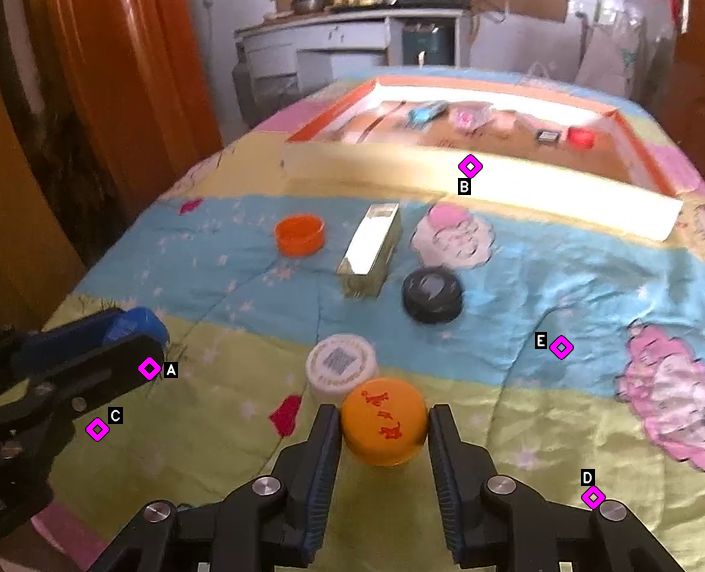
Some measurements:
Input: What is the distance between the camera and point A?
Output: 0.118 meters
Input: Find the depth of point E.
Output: 0.147 meters
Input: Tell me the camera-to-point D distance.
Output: 0.097 meters
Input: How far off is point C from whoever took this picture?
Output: 0.149 meters
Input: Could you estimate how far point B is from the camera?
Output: 0.226 meters
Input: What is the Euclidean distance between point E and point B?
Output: 0.135 meters
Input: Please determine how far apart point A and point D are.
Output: 0.171 meters
